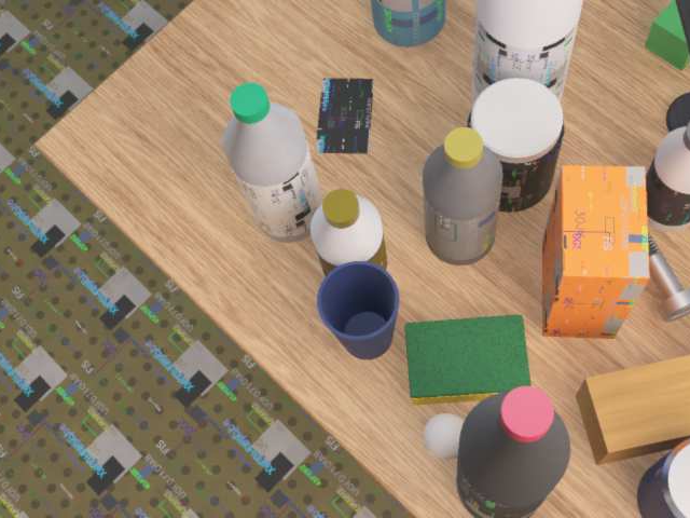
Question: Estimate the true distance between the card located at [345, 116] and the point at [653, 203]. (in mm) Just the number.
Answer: 313

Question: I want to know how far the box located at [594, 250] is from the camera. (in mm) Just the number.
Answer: 744

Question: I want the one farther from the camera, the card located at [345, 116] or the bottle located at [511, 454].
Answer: card

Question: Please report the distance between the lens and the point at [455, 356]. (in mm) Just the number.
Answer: 859

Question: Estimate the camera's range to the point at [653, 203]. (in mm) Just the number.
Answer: 883

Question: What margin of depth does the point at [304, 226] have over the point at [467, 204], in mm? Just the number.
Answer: 125

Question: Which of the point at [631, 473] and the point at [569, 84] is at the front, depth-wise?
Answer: point at [631, 473]

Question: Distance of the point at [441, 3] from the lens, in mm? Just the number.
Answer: 970

